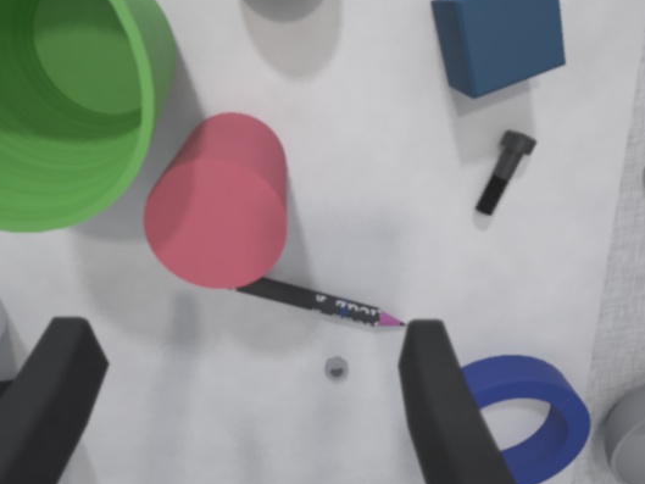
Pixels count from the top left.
Distance from the claw tips to the cube at pixel (500, 31) is estimated at 147 mm.
The along-axis distance from the fingertips to the cylinder at pixel (221, 204) works out to 57 mm.
From where the picture was taken, the marker at pixel (318, 302) is about 264 mm away.
The z-distance from the camera to the cup at pixel (38, 94) is 198 mm.
Of the nut at pixel (339, 372) and the roll of tape at pixel (556, 427), the fingertips are closer to the nut.
Along the tool axis, the bolt at pixel (505, 168) sits beyond the tool tip by 121 mm.
